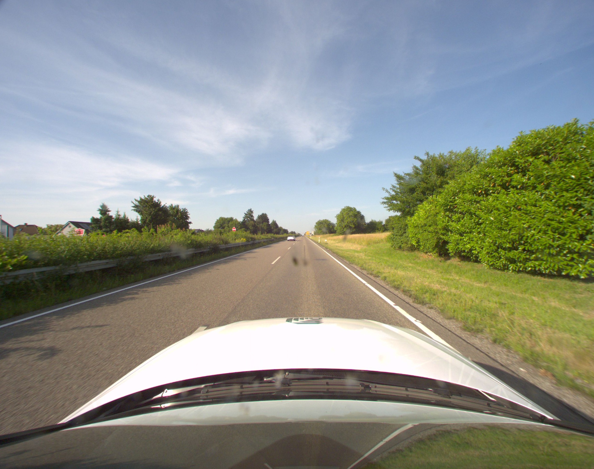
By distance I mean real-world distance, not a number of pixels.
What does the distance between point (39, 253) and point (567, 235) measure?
13449 millimetres

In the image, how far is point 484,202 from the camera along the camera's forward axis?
308 inches

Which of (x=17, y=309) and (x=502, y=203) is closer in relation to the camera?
(x=17, y=309)

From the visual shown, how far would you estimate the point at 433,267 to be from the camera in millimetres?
10121

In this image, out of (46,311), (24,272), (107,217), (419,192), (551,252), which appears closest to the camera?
(46,311)

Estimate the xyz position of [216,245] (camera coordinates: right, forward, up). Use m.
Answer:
(-6.20, 16.30, -0.86)

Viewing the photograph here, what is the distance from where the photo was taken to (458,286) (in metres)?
6.23

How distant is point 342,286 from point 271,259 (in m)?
8.07

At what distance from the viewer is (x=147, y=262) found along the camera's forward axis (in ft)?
28.9

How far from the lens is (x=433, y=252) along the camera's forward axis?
35.7 feet

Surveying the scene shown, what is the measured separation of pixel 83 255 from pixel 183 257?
5975 mm

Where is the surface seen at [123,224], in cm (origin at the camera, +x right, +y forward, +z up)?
(-2705, 3390, 126)

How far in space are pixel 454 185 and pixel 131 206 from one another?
145 ft

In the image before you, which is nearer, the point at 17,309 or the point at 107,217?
the point at 17,309

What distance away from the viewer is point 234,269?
32.8 ft

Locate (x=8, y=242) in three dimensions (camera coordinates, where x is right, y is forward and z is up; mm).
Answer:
(-7677, 5834, -246)

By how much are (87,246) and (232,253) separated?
11259 mm

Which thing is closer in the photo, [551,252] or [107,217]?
[551,252]

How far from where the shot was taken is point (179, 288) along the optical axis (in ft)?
21.6

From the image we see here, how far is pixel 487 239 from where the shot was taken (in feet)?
26.0

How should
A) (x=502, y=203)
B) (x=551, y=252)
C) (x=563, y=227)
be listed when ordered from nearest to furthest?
(x=563, y=227) < (x=551, y=252) < (x=502, y=203)

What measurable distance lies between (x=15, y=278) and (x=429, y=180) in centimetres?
1947

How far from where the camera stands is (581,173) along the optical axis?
541cm
